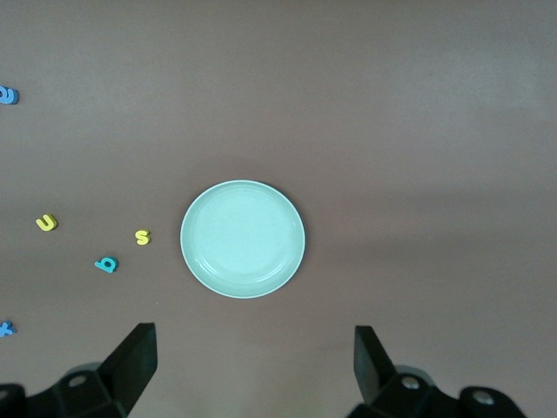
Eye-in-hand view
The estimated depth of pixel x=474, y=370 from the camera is 62.3 cm.
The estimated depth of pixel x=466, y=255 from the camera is 57.1 cm.
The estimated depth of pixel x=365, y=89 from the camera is 50.7 cm.
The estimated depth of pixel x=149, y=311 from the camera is 58.7 cm.
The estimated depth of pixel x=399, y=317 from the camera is 59.6 cm.
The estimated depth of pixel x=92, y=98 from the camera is 50.4 cm.
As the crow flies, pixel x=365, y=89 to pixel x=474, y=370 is 54.8 cm.
